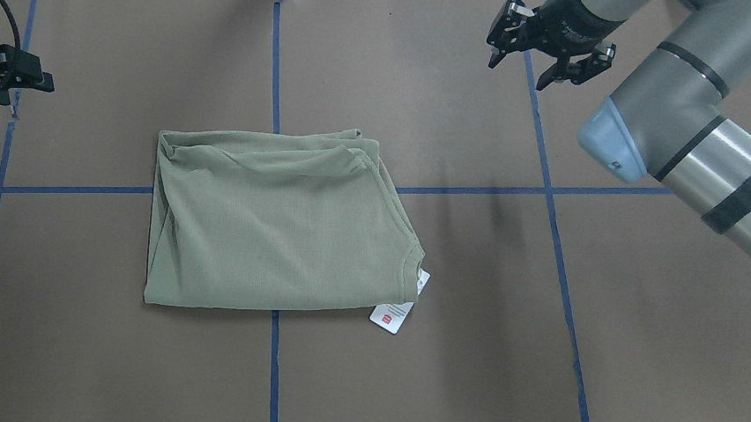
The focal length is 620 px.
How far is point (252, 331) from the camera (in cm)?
82.5
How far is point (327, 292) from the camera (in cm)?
81.9
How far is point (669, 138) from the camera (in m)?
0.542
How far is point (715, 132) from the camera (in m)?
0.529
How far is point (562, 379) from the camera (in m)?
0.802
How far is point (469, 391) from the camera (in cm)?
79.7
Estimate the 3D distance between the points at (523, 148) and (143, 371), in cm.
64.1
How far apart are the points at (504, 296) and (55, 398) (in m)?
0.612
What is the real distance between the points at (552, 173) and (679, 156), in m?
0.372
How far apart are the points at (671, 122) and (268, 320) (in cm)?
50.4
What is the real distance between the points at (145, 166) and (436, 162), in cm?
43.2
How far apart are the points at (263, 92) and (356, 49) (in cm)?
16.7
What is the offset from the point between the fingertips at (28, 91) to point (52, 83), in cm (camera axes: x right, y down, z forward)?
3.9, -0.2, -2.7
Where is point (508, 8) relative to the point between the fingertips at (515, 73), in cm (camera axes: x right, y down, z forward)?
-4.6, -4.2, -10.3
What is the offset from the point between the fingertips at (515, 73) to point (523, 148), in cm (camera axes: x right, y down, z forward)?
6.0, 7.2, 13.2
